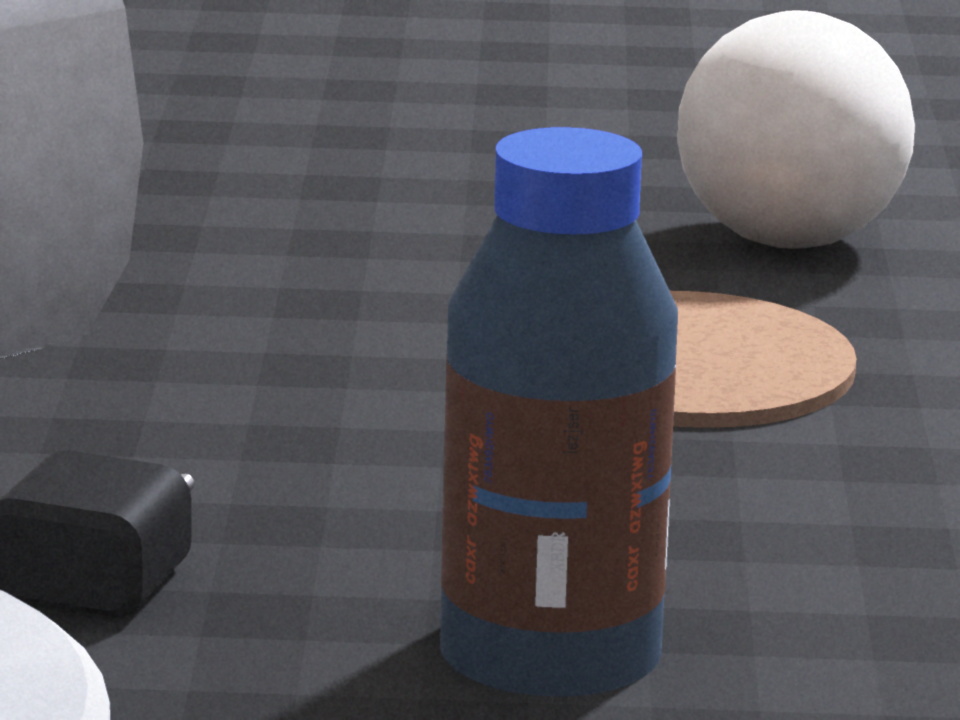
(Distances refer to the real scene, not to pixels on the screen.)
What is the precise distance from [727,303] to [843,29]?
9.0 cm

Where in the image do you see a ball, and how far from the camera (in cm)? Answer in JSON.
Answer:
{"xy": [795, 130], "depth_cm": 97.9}

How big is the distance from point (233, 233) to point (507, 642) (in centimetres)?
29.3

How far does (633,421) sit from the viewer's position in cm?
73.7

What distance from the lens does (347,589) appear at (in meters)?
0.801

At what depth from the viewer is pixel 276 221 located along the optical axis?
3.377 ft

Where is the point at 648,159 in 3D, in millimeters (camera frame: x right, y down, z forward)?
(51, -61, 1091)

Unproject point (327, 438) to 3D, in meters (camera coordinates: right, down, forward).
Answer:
(-0.037, 0.019, 0.881)

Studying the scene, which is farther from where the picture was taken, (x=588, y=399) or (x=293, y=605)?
(x=293, y=605)

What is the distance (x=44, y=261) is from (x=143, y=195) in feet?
1.405

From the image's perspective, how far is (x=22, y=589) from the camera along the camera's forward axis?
786 mm

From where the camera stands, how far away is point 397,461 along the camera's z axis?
2.852ft

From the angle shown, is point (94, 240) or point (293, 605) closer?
point (94, 240)

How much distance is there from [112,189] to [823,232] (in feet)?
1.339

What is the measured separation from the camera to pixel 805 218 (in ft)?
3.251

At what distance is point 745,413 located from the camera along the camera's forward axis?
894 millimetres

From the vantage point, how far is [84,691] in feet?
2.213

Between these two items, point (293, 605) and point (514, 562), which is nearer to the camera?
point (514, 562)
